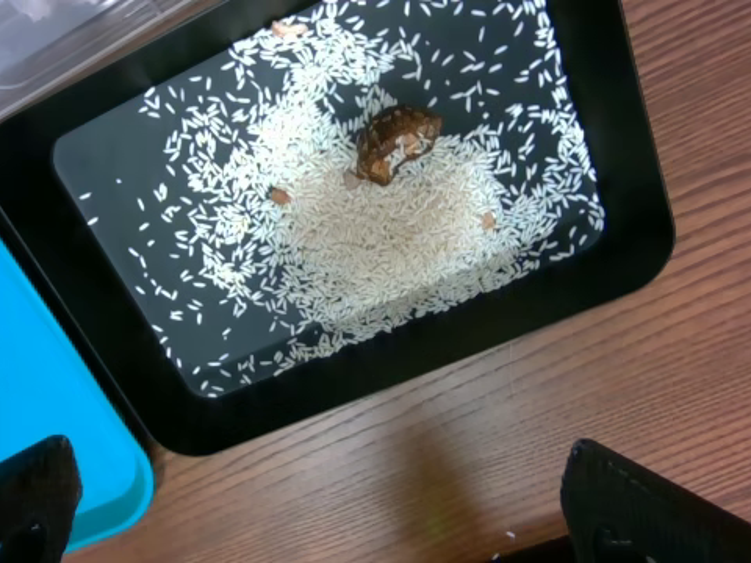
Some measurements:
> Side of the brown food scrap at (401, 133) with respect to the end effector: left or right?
Right
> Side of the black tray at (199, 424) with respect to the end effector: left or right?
Left
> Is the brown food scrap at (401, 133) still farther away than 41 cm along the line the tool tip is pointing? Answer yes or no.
No
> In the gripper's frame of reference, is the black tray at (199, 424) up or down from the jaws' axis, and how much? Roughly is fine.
Down: 12 cm
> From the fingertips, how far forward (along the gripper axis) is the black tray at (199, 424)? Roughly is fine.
About 16 cm
